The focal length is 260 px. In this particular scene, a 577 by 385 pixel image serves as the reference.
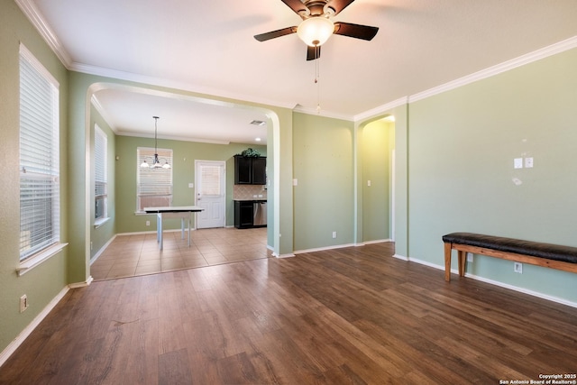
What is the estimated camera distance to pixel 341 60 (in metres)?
2.95

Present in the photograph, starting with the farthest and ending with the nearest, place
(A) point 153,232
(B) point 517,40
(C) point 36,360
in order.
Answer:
(A) point 153,232 > (B) point 517,40 > (C) point 36,360

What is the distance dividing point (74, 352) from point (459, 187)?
14.4 ft

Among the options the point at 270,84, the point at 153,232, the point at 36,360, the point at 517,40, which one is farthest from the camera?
the point at 153,232

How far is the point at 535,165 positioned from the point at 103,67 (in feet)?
16.8

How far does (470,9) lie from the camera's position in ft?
6.96

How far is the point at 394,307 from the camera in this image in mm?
2580

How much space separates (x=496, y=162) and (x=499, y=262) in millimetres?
1207

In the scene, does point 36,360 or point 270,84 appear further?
point 270,84

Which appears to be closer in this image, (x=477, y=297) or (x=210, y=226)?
(x=477, y=297)

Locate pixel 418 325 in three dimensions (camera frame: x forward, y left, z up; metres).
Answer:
(2.24, -1.13, -1.15)

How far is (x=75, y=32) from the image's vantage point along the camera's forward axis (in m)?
2.45

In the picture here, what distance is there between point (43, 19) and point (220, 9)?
159cm

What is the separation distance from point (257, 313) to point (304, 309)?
455 mm

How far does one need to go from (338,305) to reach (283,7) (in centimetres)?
276

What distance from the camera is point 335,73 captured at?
3277mm

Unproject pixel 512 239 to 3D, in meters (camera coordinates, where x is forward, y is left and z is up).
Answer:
(2.92, -2.53, -0.53)

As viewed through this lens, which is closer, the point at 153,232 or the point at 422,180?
the point at 422,180

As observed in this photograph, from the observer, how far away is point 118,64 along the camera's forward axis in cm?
305

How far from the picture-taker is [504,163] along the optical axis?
10.1 ft

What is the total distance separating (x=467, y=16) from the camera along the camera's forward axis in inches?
86.7

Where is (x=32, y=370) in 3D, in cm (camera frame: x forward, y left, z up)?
(168, 166, -115)

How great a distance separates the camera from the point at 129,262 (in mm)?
4125
